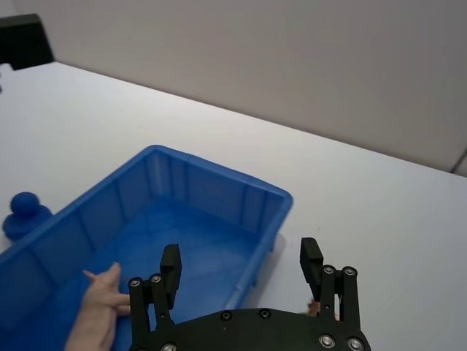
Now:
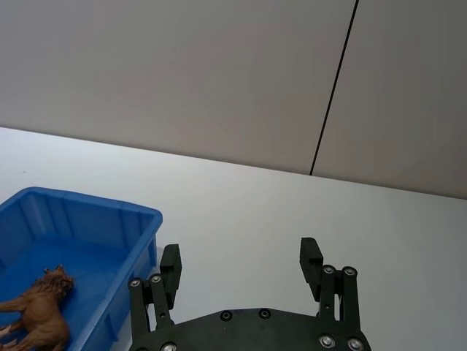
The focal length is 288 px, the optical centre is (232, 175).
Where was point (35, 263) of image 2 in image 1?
[152, 223]
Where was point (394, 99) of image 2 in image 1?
out of view
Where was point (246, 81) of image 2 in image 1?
[398, 48]
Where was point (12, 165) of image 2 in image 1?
[131, 118]
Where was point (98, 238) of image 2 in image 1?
[213, 209]
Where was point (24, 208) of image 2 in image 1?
[148, 165]
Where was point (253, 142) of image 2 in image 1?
[386, 124]
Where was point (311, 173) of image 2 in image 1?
[453, 170]
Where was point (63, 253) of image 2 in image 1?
[178, 218]
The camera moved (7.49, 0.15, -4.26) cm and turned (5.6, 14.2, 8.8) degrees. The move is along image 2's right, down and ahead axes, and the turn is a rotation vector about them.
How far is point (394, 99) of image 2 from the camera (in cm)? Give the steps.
In image 1: out of view, so can't triangulate
Depth by eye ≈ 47.2 cm
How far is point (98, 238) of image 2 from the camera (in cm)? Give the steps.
In image 1: (213, 209)
Lens distortion: small
With the camera's turn undone = (213, 209) rotated by (-5.6, -14.2, -8.8) degrees = (146, 249)
Disparity in x = 146 - 98 = 48 px
Pixels from centre = 146 - 232 = -86 px
Depth = (focal length × move right - pixels from centre × move ahead) / disparity = (288 × 7.49 - (-86) × (-4.26)) / 48 = (2157.12 - 366.36) / 48 = 1790.76 / 48 = 37.3 cm
